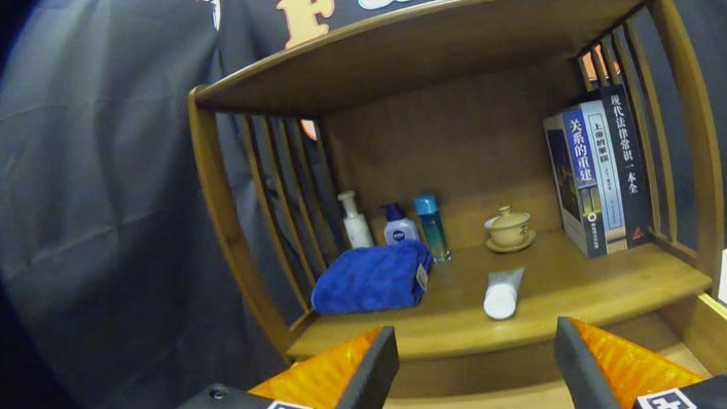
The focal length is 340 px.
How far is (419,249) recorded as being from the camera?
558mm

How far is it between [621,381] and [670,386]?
17 millimetres

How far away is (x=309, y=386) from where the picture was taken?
9.9cm

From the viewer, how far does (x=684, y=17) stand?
0.561 meters

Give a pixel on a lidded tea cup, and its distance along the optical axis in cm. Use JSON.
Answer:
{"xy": [508, 227], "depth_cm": 52.3}

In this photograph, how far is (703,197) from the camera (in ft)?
0.704

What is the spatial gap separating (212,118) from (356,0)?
90.2 cm

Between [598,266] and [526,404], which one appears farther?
[598,266]

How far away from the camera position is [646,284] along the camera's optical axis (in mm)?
280

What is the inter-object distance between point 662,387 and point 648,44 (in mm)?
1081

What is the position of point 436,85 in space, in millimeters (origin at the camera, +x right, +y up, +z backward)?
(129, 264, -605)

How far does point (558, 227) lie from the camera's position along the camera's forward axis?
22.78 inches

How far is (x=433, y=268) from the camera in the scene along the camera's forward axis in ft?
1.935

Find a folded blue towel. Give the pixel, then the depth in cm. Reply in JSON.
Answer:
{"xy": [370, 279], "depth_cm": 48.9}

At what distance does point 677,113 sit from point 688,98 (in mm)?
700

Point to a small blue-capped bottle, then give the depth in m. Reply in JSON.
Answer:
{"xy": [399, 225], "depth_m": 0.625}

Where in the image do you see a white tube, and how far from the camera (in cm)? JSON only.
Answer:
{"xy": [503, 294], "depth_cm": 34.9}

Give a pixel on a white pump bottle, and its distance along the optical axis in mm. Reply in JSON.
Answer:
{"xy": [356, 220], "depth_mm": 663}

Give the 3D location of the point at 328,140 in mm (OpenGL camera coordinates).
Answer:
(-79, 152, -702)

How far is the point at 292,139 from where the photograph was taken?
23.53 inches

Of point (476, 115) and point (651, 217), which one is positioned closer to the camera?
point (651, 217)

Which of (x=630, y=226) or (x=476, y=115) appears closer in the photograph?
(x=630, y=226)
